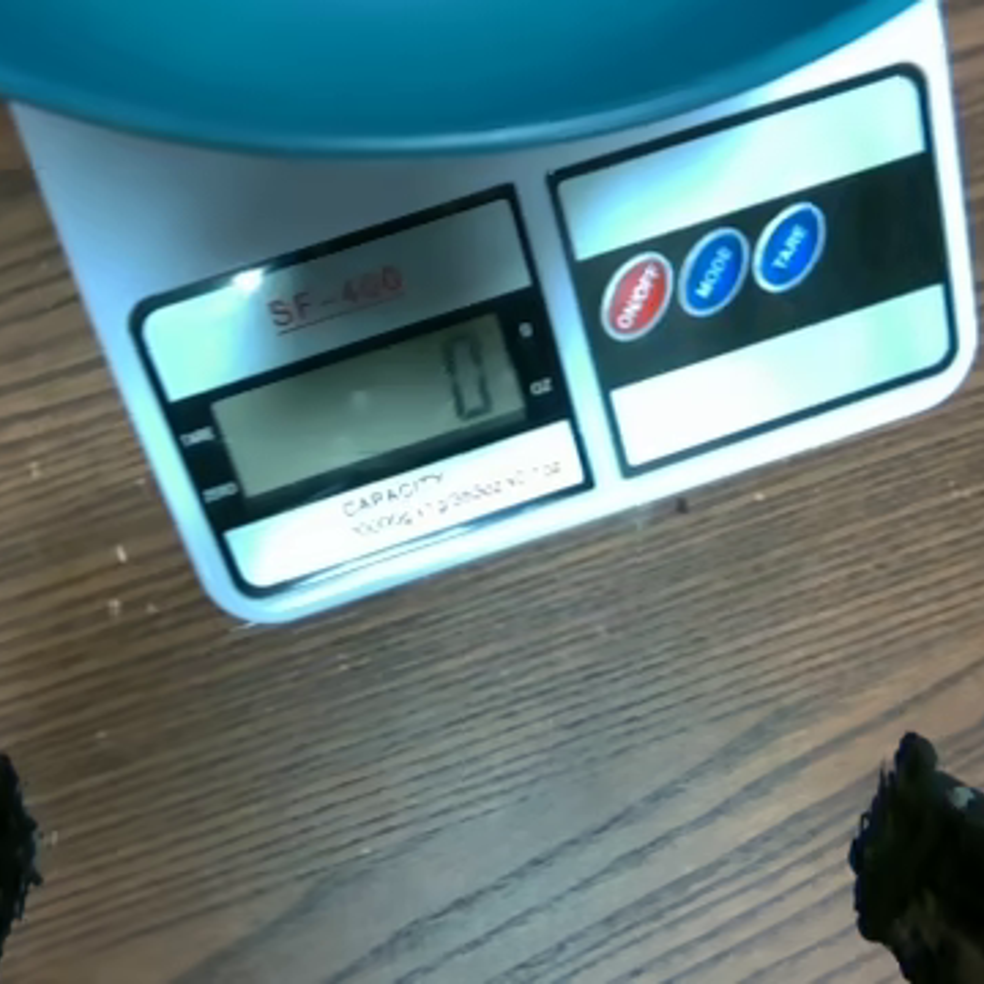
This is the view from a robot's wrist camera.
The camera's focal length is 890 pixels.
The vertical component of the scale near [504, 356]'s offset from the gripper axis, in the wrist image, is 1.0 in up.
The horizontal offset in the image from the tool tip to the scale near [504, 356] is 0.3 in to the right.
Only counting the approach direction, the scale near [504, 356] is forward of the fingertip plane by 3.2 in.
